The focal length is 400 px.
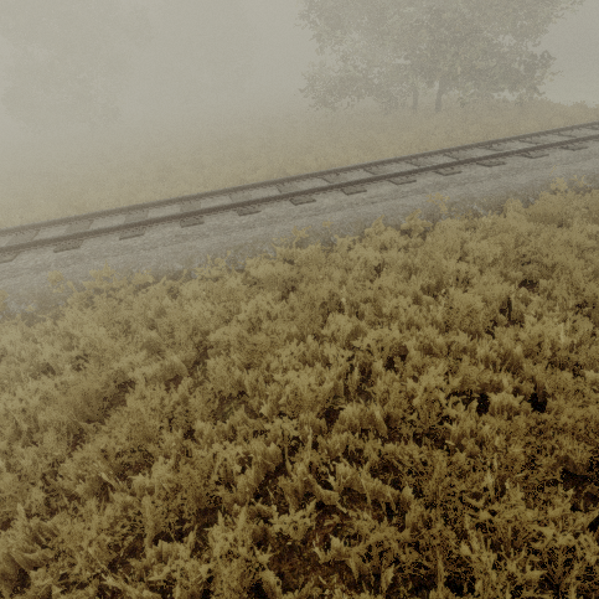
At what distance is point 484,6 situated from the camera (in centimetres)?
1621

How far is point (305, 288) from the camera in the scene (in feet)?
21.1

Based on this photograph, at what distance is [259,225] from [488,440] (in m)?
6.59

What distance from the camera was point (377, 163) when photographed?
11.9 m

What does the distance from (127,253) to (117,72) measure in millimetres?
31872

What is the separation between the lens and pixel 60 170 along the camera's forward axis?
18668 mm

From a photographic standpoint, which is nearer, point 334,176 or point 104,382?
point 104,382

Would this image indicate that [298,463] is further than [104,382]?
No

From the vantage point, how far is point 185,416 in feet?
16.7

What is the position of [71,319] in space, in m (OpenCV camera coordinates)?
(-3.61, 0.30, 6.26)

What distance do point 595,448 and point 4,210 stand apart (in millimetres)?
17038

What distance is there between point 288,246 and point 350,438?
4366mm

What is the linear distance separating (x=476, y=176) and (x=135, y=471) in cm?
1013

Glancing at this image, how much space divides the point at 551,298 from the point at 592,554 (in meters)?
4.34

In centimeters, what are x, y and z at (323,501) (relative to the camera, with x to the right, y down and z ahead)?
(22, 193, 394)

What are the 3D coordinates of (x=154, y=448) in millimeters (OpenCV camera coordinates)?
(-1530, 1555, 4253)

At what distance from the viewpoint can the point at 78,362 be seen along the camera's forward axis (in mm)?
5860

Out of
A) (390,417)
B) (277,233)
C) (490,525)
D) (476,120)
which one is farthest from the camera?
(476,120)

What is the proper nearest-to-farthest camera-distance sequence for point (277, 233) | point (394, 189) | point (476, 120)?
1. point (277, 233)
2. point (394, 189)
3. point (476, 120)

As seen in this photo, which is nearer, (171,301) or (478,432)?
(478,432)
